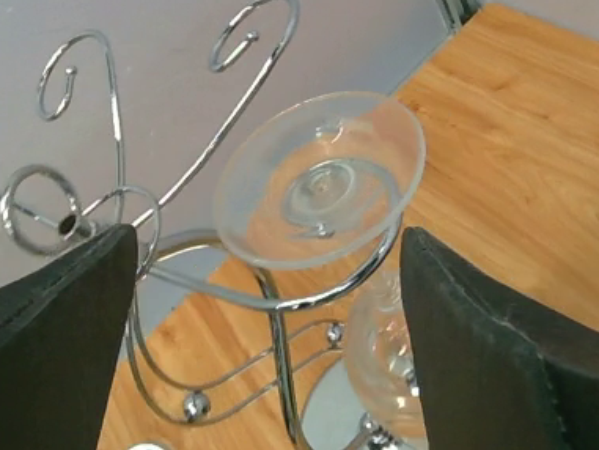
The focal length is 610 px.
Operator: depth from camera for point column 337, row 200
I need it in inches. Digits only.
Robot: 7
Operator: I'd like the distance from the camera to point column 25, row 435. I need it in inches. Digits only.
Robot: 4
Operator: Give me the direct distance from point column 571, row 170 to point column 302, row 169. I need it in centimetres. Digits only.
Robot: 40
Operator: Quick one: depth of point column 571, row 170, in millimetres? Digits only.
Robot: 520
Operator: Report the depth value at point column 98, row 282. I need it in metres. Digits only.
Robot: 0.12
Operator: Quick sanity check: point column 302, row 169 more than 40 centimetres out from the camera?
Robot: no
